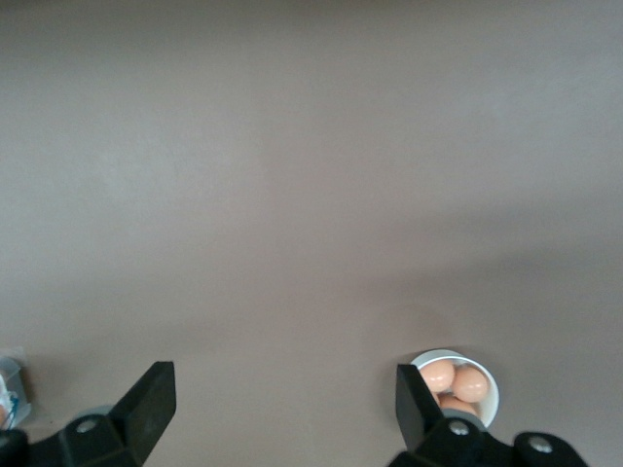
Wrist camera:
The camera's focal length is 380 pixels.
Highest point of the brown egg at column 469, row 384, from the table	4.7 cm
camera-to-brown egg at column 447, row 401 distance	46.8 cm
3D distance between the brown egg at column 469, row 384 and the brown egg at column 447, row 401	3.8 cm
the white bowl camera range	45.9 cm
